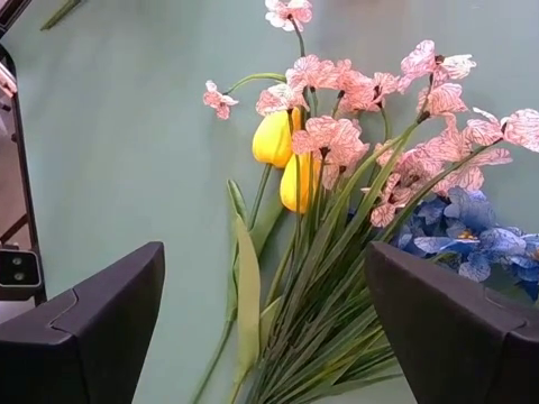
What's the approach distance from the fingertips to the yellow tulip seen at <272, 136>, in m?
About 0.154 meters
